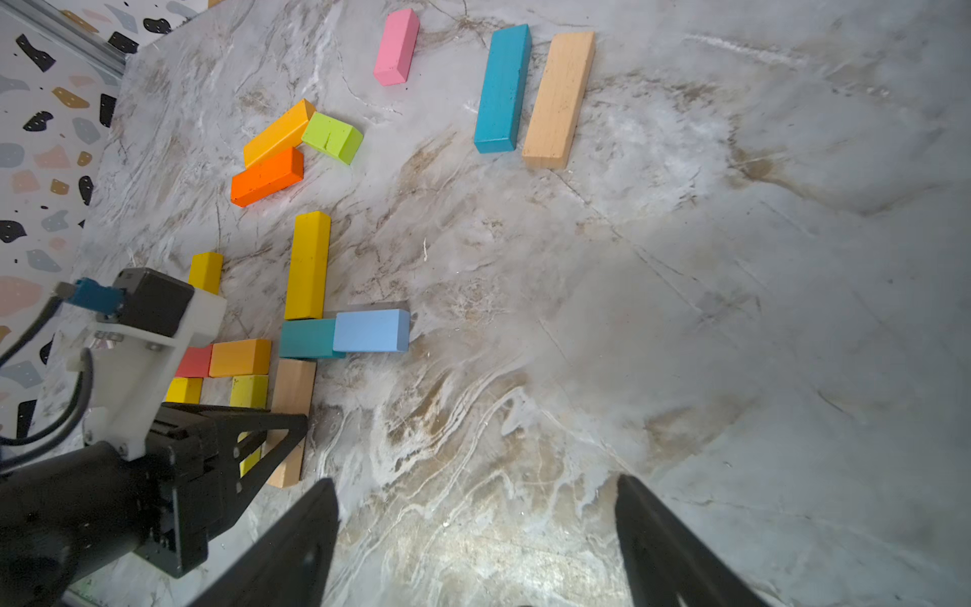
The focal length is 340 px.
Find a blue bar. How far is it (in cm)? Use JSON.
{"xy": [503, 85], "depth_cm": 25.5}
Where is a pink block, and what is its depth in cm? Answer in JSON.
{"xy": [399, 39], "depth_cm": 30.7}
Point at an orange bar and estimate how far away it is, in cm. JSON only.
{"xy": [274, 173], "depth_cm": 33.9}
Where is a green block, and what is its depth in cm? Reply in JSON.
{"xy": [332, 135], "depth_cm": 31.5}
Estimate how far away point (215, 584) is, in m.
0.062
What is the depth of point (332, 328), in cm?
26.9
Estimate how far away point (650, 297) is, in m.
0.200
